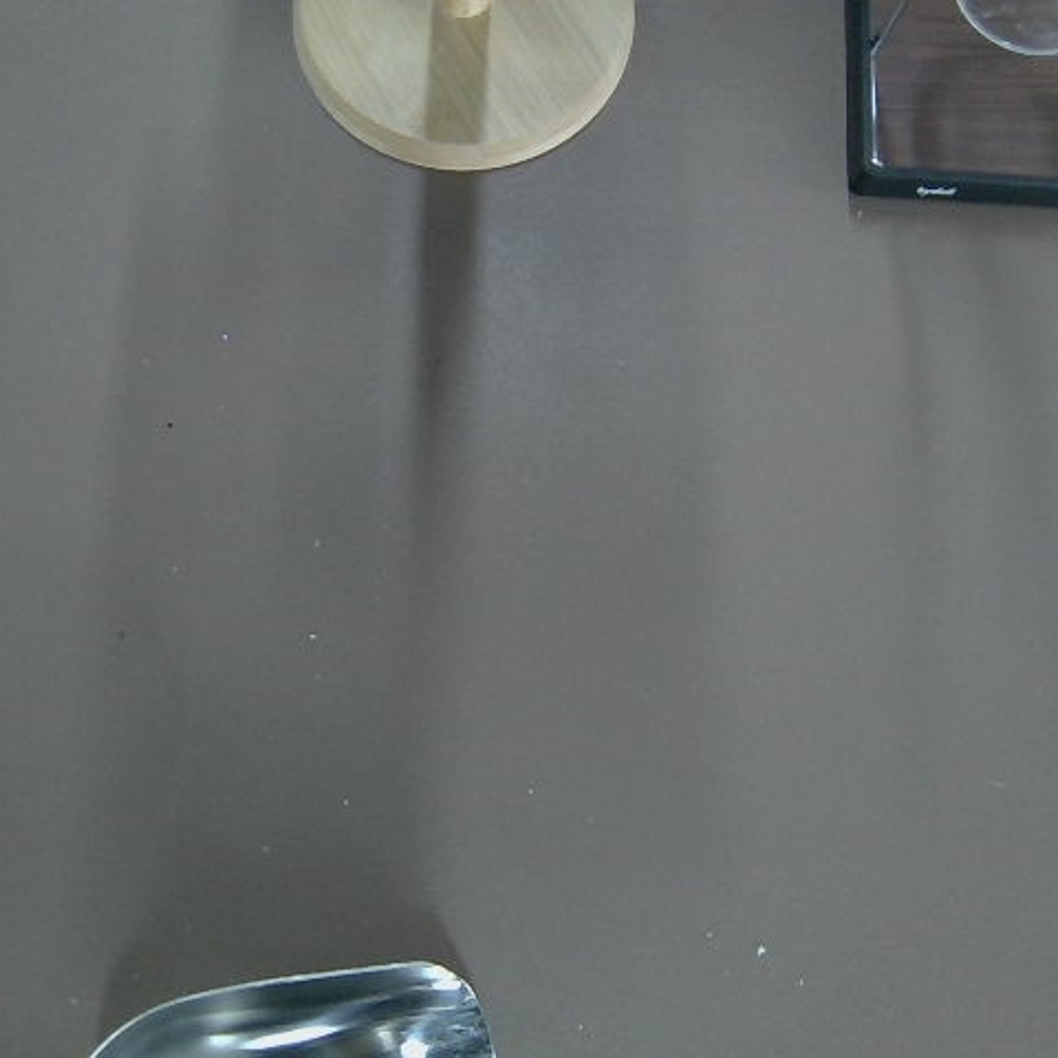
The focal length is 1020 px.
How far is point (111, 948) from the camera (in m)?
0.376
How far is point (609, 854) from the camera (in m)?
0.384
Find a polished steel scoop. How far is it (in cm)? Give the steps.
Location: (404, 1008)
Endpoints: (150, 1010), (479, 1010)
Size in pixels = 479 - 150 = 329 px
Actual size ≈ 11.3 cm
Distance from the camera = focal length * actual size / size in pixels = 1020 * 11.3 / 329 = 35.0 cm
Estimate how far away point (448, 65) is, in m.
0.444
